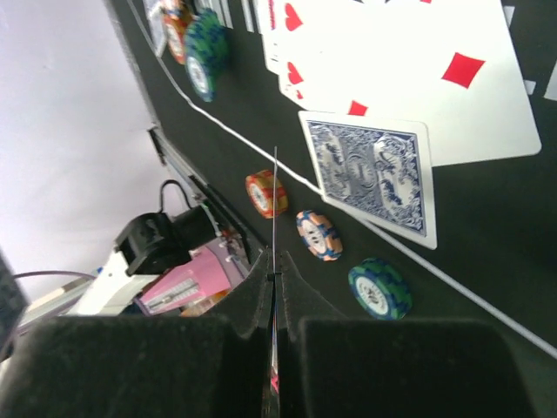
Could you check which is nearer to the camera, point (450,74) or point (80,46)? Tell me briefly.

Point (450,74) is the nearer one.

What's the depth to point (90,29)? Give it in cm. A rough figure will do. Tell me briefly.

It's about 58 centimeters away.

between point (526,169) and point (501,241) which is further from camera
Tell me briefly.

Point (501,241) is the more distant one.

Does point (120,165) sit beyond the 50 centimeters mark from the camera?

yes

